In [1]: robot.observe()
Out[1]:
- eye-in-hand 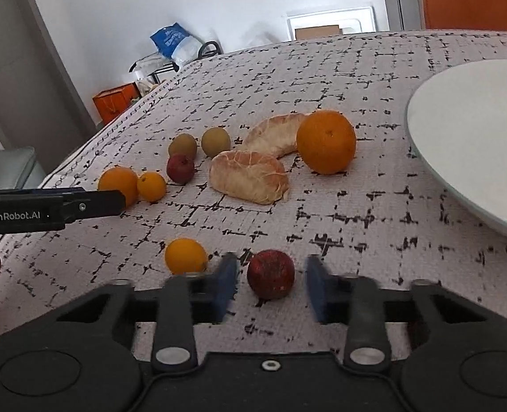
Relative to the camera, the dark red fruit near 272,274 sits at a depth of 157 mm.
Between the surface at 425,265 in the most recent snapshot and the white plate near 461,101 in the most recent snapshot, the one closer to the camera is the surface at 425,265 in the most recent snapshot.
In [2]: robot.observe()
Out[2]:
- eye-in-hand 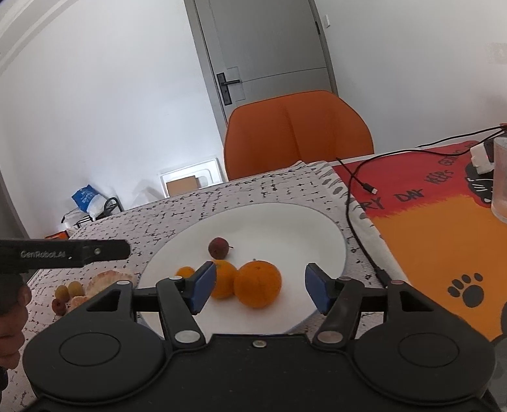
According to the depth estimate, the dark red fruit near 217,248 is 266 mm from the camera.
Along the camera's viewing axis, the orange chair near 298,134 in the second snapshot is 754 mm out.
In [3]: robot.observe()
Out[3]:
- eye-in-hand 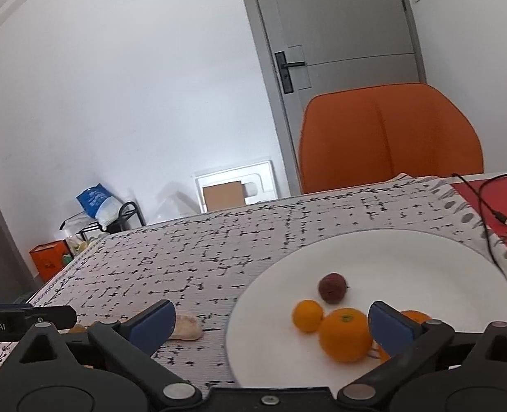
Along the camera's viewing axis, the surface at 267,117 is 1622 mm out.
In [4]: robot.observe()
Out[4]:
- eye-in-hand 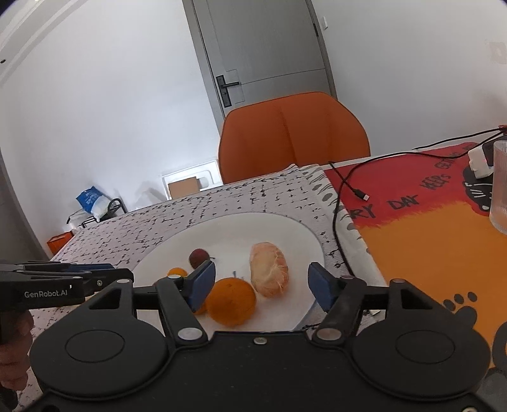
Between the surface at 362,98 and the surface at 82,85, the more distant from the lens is the surface at 82,85.
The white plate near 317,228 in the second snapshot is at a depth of 239 mm.
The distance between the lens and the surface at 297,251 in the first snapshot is 182 mm.
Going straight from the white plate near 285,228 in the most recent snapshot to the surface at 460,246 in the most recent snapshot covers 200 mm.
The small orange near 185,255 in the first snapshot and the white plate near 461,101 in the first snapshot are 217 mm apart.
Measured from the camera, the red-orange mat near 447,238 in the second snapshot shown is 208 mm away.
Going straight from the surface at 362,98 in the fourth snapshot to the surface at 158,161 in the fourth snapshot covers 1467 mm.
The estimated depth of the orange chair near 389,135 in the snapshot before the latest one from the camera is 698 mm.
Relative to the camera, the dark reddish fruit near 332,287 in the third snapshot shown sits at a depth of 232 mm.
